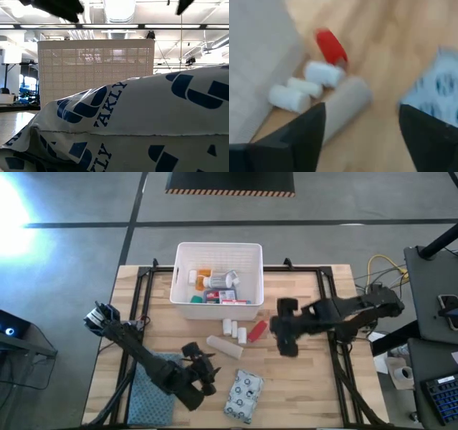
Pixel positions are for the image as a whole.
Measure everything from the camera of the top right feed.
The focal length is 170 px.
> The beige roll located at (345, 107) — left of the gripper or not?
yes
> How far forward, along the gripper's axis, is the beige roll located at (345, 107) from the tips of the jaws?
About 14 cm, forward only.
